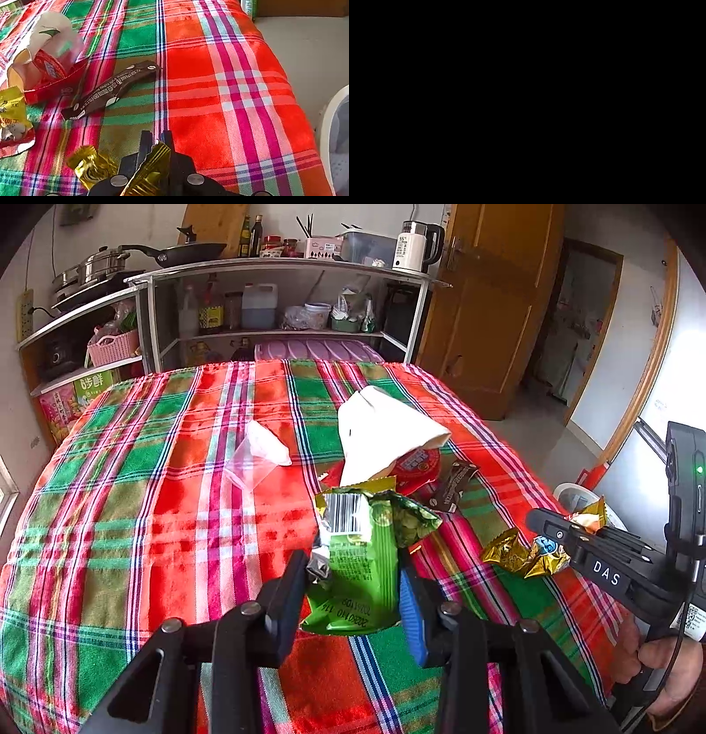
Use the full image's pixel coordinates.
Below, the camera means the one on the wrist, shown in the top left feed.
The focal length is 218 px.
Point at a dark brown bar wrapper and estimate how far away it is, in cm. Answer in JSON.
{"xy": [112, 87], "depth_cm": 17.9}
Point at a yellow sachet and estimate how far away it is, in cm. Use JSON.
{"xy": [9, 113], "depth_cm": 15.7}
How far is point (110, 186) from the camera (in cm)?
7.7
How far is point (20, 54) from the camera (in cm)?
13.5
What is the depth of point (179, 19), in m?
0.252
